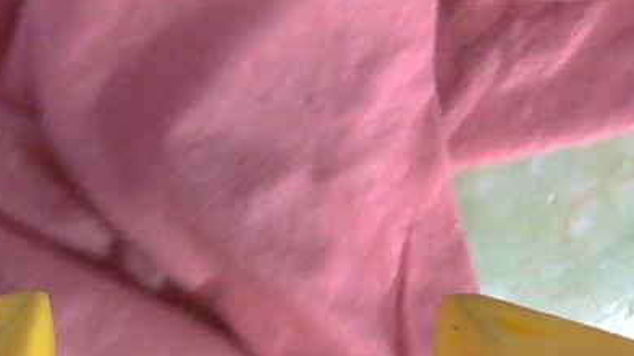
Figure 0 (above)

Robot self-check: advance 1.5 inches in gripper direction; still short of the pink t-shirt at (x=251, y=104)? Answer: Yes
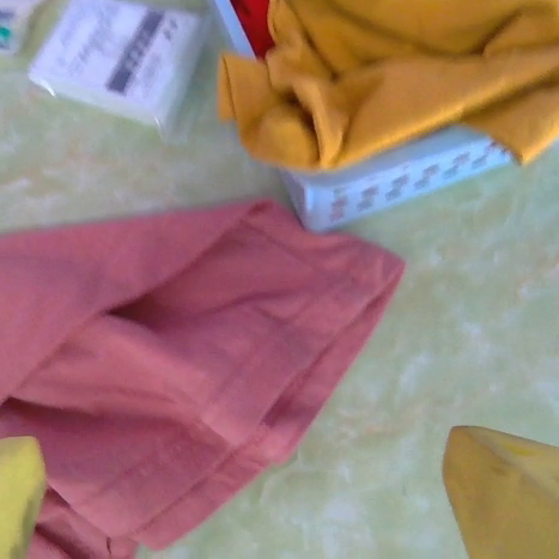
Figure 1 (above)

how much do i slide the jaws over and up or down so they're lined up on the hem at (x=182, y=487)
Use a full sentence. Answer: The planar move that aligns the end effector with the hem at (x=182, y=487) is 1.0 inches left and 4.5 inches down.
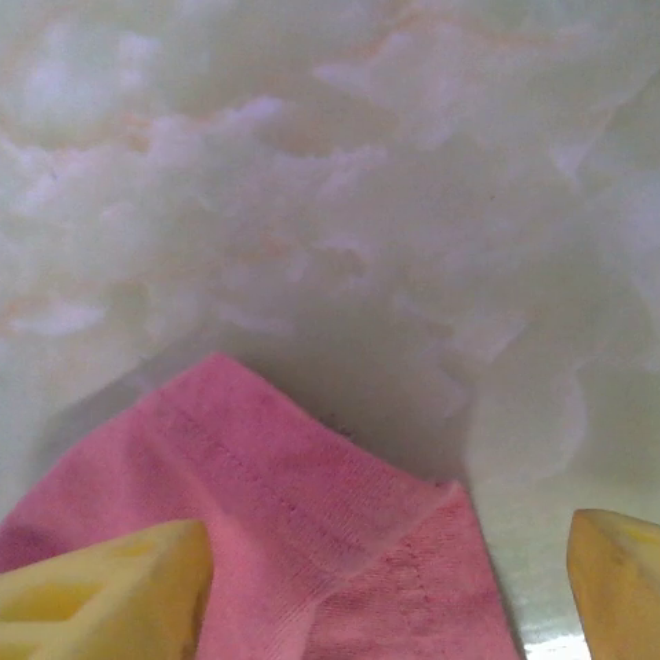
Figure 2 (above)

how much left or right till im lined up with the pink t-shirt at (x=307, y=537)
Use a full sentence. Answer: Centering the tool tip on the pink t-shirt at (x=307, y=537) calls for a sideways translation of 0.6 inches left.
